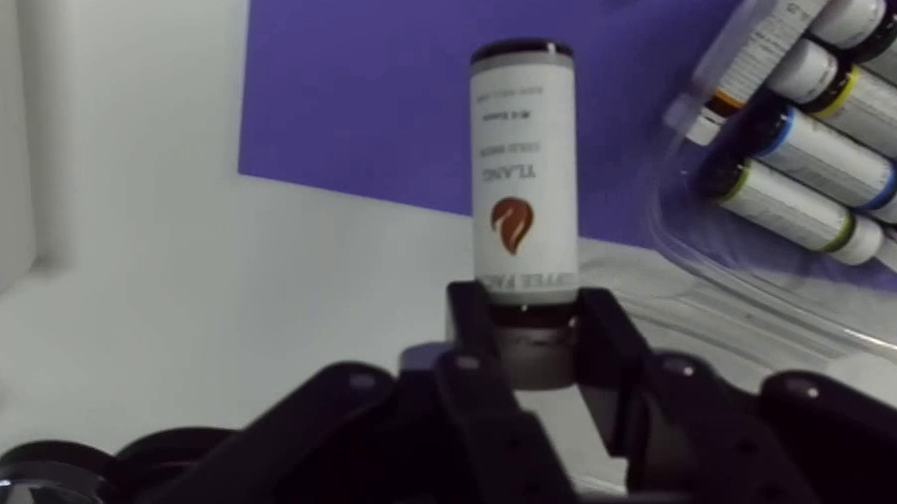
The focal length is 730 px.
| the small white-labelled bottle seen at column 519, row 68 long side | 3.1in. |
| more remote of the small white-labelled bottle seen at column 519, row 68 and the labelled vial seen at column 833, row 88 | The labelled vial. |
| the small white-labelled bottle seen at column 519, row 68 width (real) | 0.9in. |
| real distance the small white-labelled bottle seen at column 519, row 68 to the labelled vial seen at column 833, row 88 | 7.1in. |
